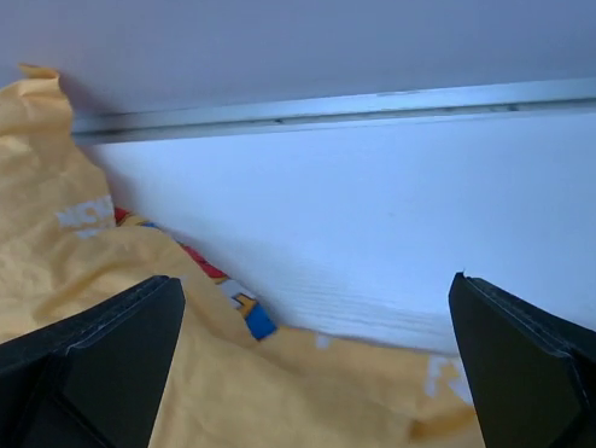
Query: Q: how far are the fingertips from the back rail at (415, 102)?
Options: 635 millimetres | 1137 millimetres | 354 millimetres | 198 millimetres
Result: 354 millimetres
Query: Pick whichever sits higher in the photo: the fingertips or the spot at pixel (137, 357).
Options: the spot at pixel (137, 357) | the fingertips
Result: the fingertips
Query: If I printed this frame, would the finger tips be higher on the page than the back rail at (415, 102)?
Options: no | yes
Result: no
